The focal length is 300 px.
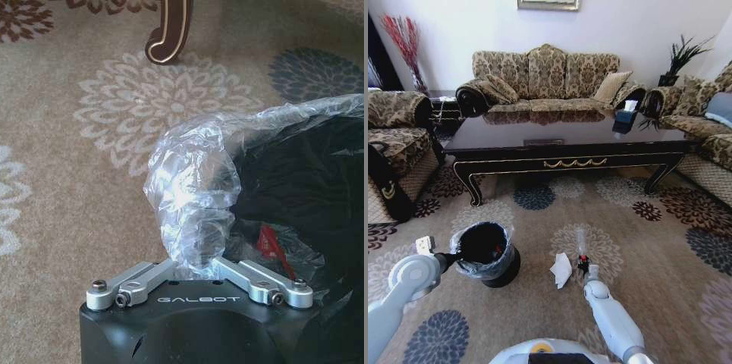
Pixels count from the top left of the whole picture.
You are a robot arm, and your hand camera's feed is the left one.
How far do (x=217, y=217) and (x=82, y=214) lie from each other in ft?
1.309

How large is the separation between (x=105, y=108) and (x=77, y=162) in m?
0.153

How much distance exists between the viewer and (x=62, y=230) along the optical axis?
1.590ft

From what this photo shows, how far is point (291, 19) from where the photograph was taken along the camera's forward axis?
40.49 inches

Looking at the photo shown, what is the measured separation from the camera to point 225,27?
916mm

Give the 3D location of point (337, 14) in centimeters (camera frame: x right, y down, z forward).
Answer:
(57.2, -61.8, 111.8)

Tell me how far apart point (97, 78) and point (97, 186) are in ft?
0.965

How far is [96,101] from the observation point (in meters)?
0.652

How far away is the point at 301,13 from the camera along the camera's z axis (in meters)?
1.067

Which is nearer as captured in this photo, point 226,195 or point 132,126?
point 226,195

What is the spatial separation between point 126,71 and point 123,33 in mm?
159

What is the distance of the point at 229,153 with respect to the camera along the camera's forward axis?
0.533ft

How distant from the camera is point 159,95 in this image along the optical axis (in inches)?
27.65

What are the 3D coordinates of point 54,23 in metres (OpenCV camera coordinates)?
(-0.331, -0.412, 0.769)

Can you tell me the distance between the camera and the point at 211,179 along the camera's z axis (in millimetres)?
155

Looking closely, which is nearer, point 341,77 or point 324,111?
point 324,111

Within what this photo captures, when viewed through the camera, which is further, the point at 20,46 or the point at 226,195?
the point at 20,46
